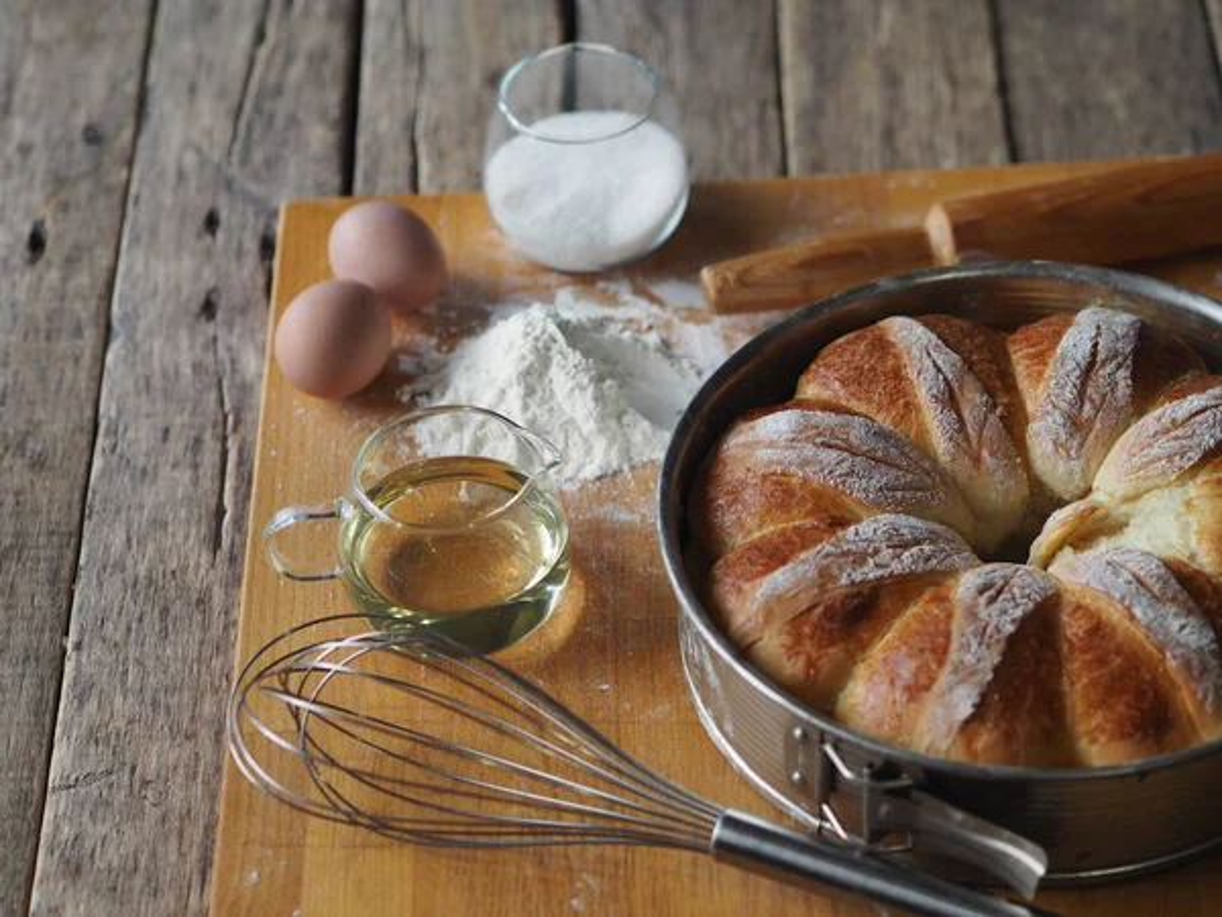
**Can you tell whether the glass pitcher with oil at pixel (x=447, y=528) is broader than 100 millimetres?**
No

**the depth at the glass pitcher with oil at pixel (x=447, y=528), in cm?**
Approx. 86.7 centimetres

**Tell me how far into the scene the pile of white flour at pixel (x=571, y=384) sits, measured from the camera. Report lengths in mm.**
Approx. 961 millimetres

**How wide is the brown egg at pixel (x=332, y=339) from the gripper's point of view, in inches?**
Approx. 1.7 inches

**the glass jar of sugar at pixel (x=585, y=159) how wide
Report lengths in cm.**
Approx. 8.2 centimetres

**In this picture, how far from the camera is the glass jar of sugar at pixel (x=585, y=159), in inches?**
Approx. 40.4 inches

